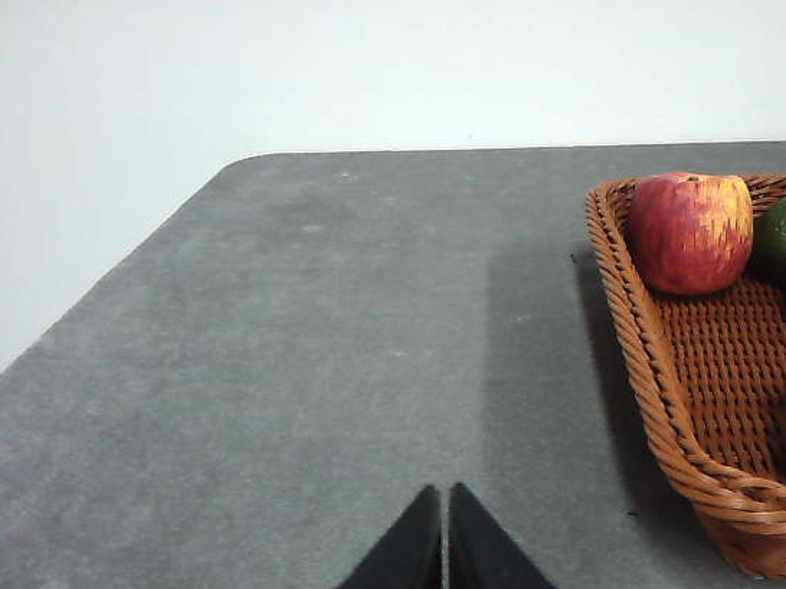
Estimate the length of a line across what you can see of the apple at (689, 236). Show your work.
Physical size ≈ 6.8 cm
Edges: (689, 173), (689, 294)
Apparent size = 294 - 173 = 121 px
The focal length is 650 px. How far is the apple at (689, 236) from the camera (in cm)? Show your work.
Distance from the camera = focal length × physical size / apparent size = 650 × 6.8 / 121 = 36.5 cm
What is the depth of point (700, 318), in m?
0.38
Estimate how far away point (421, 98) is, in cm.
68.0
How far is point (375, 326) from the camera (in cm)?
40.4
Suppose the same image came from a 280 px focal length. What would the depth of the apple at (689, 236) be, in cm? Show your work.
Distance from the camera = focal length × physical size / apparent size = 280 × 6.8 / 121 = 15.7 cm
